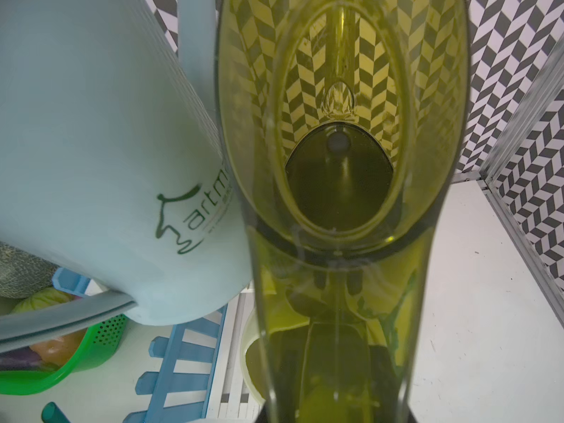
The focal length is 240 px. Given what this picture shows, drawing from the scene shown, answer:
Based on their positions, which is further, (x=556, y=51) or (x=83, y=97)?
(x=556, y=51)

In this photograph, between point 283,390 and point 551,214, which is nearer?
point 283,390

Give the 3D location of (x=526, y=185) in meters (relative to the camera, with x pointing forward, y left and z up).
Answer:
(0.452, -0.525, 0.053)

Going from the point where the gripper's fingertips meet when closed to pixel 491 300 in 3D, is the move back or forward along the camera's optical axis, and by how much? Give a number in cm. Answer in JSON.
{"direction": "forward", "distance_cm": 29.5}

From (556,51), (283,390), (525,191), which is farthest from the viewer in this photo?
(525,191)

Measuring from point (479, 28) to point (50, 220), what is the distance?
49.9 cm

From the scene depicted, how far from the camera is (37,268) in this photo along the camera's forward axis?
1.567 feet

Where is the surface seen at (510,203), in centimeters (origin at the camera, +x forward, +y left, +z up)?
(49.6, -53.6, 1.7)

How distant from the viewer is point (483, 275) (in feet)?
1.351

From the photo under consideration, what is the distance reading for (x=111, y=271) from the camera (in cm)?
13.1

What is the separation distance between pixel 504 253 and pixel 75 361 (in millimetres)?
778

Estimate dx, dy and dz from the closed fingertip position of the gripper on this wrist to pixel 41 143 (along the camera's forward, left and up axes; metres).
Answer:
(-0.009, 0.090, 0.073)

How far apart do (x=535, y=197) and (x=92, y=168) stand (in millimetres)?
685

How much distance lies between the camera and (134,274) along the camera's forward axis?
138 millimetres

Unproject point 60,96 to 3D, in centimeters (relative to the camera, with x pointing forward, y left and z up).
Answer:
(8.2, 6.7, 3.3)

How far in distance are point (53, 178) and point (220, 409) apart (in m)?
0.434

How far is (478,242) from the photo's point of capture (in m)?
0.443

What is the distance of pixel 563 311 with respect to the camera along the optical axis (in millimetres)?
368

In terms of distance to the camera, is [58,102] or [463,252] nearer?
[58,102]

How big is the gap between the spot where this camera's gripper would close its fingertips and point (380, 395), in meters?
0.033

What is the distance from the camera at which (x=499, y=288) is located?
395 millimetres

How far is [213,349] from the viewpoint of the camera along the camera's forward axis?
42.9cm

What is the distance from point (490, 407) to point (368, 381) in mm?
447

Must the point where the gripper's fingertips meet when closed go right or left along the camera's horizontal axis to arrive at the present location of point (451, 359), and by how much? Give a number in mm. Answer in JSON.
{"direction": "right", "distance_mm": 264}

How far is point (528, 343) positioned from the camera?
0.344 meters

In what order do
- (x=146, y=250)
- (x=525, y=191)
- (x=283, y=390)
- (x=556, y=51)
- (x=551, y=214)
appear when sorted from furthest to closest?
(x=525, y=191), (x=551, y=214), (x=556, y=51), (x=146, y=250), (x=283, y=390)
